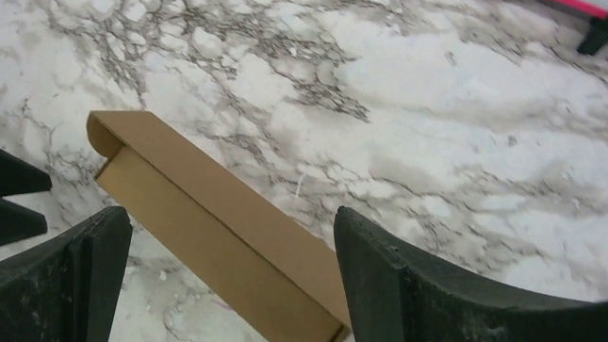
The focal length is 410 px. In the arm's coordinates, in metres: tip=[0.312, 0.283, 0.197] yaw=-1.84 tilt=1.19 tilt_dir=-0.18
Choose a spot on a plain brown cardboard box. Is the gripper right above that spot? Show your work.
Plain brown cardboard box: at (260, 260)
Going straight down, the gripper lands at: (274, 244)
Error right in the image ≈ -0.007 m
Error up in the image ≈ -0.009 m
Image right, in the arm's axes = (cos(yaw), sin(yaw)) = (cos(-1.84), sin(-1.84)) = (-0.266, -0.964)
Image up, in the arm's axes = (-sin(yaw), cos(yaw)) = (0.964, -0.266)
Move = error right × image right + error up × image up = -0.007 × (-0.266, -0.964) + (-0.009) × (0.964, -0.266) = (-0.007, 0.009) m
Goal = tip + move = (0.312, 0.283) + (-0.007, 0.009) = (0.305, 0.292) m
Length of the move = √((-0.007)² + 0.009²) = 0.011 m
Lined up (within 0.02 m)? 0.011 < 0.02, so yes
